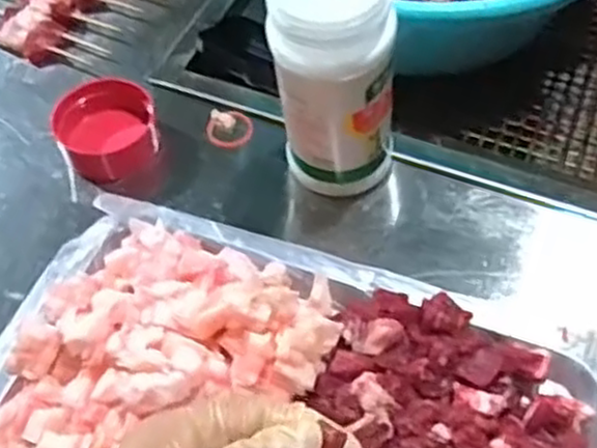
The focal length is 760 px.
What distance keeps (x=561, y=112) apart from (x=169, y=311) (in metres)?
0.426

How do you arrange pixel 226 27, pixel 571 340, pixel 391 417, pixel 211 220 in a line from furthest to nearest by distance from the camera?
pixel 226 27 > pixel 211 220 > pixel 571 340 > pixel 391 417

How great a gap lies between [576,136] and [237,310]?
39.3 cm

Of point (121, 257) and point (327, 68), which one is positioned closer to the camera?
point (327, 68)

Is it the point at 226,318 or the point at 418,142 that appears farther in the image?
the point at 418,142

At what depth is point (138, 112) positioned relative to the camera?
0.505 m

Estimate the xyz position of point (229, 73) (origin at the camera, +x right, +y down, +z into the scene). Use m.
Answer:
(-0.051, -0.113, 0.558)

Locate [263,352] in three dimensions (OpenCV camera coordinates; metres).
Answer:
(-0.017, 0.062, 0.378)

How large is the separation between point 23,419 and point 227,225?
15.1 cm

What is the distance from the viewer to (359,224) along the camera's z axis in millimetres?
470

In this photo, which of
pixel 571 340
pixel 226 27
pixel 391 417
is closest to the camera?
pixel 391 417

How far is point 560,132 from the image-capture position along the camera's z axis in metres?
0.653

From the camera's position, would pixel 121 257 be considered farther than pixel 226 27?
No

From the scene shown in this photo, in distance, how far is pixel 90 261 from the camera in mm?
437

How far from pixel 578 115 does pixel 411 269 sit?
29.4 cm

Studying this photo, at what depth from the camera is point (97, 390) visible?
1.237 feet

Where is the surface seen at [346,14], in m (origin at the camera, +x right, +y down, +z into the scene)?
(0.023, -0.099, 0.350)

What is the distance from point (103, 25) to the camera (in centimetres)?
57.5

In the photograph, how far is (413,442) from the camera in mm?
357

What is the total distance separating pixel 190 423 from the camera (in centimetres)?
28.8

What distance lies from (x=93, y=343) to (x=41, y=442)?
5.1cm

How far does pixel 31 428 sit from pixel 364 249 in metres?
0.209

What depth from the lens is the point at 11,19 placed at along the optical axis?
0.566 meters
